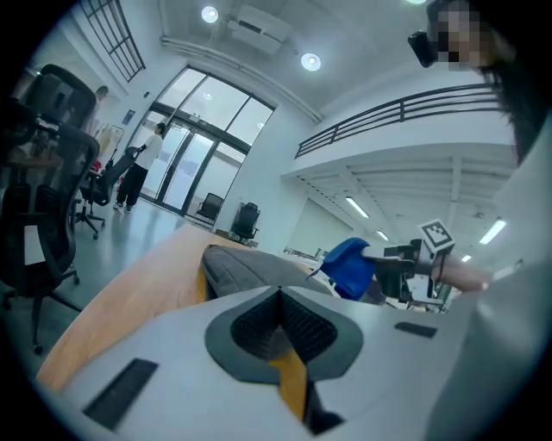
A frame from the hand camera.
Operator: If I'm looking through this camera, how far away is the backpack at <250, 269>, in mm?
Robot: 295
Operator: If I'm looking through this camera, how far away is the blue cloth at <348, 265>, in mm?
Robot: 252
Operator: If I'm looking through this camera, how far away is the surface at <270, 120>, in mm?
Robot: 3610
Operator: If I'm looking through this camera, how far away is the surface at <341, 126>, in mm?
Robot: 2567
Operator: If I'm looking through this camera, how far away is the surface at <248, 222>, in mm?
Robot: 3398
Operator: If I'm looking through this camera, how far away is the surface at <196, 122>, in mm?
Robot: 2933
